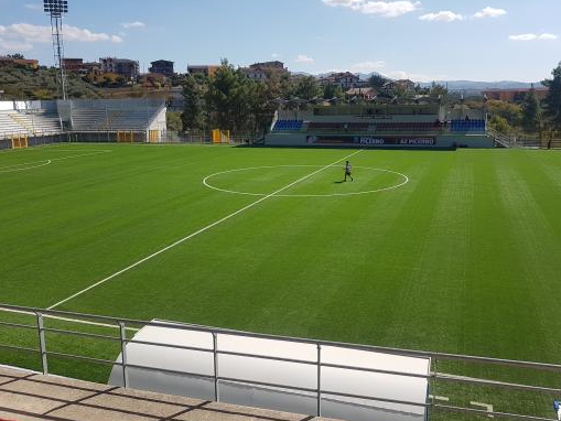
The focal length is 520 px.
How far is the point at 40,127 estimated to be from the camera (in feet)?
224

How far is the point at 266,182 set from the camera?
3217 cm

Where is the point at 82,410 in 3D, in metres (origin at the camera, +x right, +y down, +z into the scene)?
(-2.71, 2.73, 7.23)

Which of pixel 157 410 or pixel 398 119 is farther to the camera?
pixel 398 119

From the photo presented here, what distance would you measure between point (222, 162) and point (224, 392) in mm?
36318

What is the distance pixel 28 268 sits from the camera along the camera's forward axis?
53.9 ft

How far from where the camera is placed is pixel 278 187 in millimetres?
30062

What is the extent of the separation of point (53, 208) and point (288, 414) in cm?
2126

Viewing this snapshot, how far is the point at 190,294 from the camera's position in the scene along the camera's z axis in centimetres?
1410

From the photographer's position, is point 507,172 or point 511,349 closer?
point 511,349

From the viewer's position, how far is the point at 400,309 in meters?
13.0

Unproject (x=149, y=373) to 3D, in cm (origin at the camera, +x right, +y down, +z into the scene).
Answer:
(-197, 244, 792)

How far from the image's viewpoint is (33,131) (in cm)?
6595

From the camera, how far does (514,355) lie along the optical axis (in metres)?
10.6

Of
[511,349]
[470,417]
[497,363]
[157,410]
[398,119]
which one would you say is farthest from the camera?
[398,119]

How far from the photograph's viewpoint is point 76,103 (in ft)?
240

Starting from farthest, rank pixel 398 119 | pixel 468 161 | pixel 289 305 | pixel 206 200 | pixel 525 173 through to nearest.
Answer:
pixel 398 119 → pixel 468 161 → pixel 525 173 → pixel 206 200 → pixel 289 305

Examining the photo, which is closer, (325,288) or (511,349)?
(511,349)

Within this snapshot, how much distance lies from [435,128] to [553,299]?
160ft

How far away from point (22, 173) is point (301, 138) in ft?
104

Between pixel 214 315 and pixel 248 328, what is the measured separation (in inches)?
44.6

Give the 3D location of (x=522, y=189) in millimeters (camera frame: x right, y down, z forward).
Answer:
(13332, -1183, 28667)

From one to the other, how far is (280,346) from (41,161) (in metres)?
43.5
